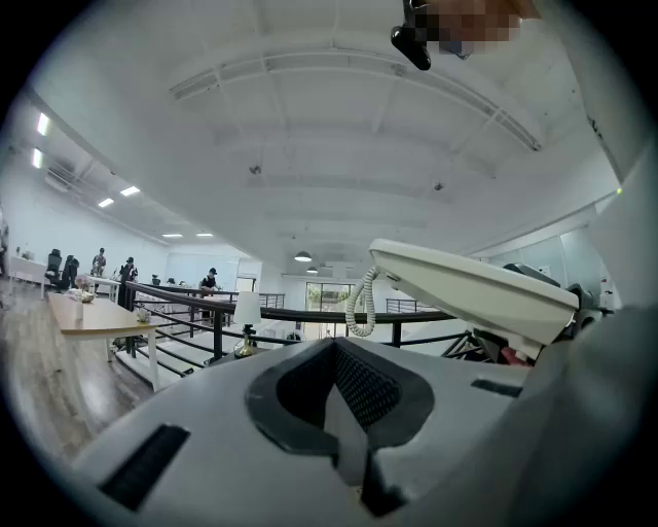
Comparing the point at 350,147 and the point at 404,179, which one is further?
the point at 404,179

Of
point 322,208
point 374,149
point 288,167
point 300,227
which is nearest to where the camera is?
point 374,149

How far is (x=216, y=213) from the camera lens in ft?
8.93

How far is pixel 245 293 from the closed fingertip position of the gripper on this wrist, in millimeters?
842

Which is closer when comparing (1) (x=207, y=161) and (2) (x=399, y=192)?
(1) (x=207, y=161)

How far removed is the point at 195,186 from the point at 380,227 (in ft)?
16.48

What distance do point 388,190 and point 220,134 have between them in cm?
372.9

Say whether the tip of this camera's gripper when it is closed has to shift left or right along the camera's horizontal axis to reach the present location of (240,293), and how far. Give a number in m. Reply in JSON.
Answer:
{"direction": "left", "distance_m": 0.517}

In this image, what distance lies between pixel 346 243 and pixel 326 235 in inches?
35.47

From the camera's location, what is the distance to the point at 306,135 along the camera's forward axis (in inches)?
86.92

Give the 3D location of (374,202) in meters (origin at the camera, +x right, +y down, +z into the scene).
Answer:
(1.223, -1.613, 3.953)

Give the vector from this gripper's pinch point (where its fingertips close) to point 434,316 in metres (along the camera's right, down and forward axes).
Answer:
(0.850, 0.396, 0.980)

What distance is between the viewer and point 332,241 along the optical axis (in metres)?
5.76

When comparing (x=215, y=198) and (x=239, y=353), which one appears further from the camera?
(x=215, y=198)

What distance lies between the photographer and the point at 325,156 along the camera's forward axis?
2686mm

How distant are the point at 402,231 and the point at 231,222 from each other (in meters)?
5.16

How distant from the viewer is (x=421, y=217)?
4.28m

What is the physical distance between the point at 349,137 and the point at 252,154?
6.053 ft

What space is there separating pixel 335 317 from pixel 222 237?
327.9cm

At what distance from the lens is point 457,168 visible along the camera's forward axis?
7.816 feet

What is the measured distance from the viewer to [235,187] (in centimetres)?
305.6

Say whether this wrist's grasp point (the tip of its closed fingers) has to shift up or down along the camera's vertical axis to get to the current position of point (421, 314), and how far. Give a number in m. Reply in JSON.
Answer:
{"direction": "down", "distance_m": 0.369}

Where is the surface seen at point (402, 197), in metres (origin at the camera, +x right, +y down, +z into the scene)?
(1.892, -1.680, 3.635)

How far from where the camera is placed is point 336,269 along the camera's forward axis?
7335mm

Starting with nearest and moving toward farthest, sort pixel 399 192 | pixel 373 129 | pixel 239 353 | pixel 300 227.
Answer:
pixel 239 353 → pixel 373 129 → pixel 399 192 → pixel 300 227

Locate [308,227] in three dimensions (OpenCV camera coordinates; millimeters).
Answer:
(-699, -1146, 5150)

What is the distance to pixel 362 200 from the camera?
3904 mm
